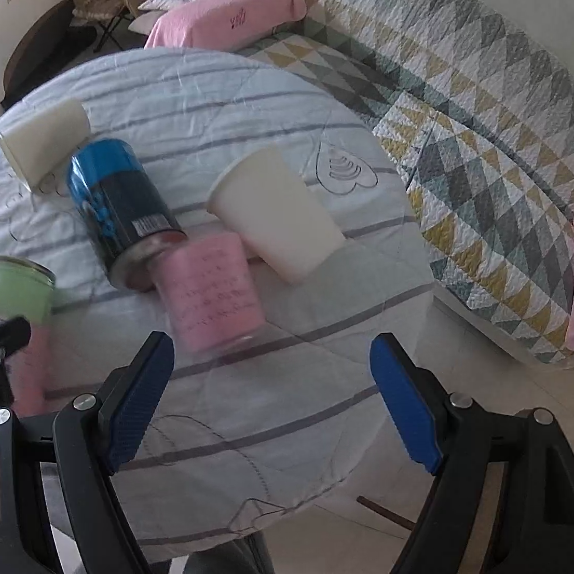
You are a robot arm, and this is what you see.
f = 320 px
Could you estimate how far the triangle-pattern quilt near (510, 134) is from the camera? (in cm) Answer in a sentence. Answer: The triangle-pattern quilt near (510, 134) appears at a camera distance of 83.6 cm.
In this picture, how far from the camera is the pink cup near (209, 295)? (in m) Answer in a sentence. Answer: The pink cup near (209, 295) appears at a camera distance of 0.186 m.
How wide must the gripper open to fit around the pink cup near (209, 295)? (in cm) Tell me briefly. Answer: The pink cup near (209, 295) is roughly 6.0 cm across.
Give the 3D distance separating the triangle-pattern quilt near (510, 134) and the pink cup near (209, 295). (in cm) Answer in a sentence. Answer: The distance of the triangle-pattern quilt near (510, 134) from the pink cup near (209, 295) is about 118.9 cm.
